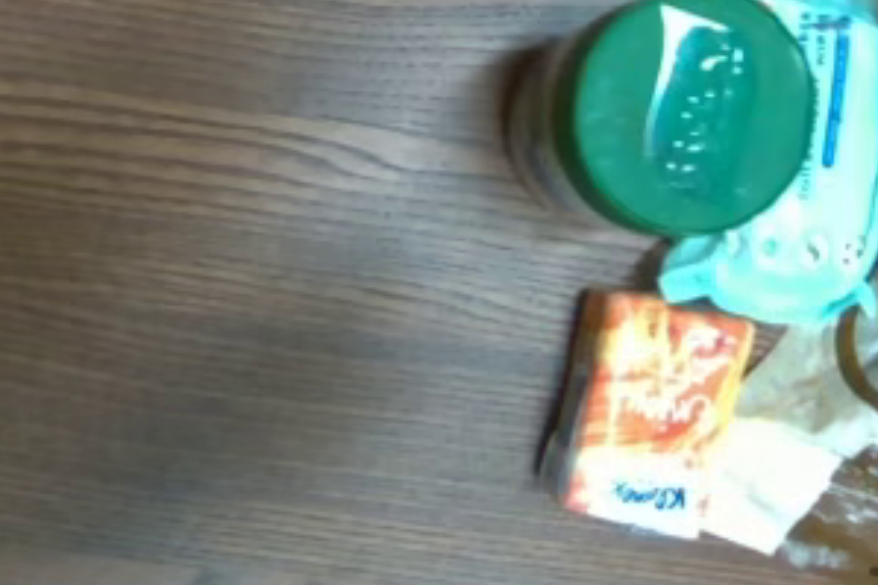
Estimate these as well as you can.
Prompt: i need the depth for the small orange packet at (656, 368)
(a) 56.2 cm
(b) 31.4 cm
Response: b

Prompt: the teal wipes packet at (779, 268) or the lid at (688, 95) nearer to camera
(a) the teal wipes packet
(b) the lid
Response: b

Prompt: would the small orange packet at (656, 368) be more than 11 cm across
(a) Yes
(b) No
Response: b

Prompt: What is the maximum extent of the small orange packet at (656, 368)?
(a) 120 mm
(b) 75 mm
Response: b

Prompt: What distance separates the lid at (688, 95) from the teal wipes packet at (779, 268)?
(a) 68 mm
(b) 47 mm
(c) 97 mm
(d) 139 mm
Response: c

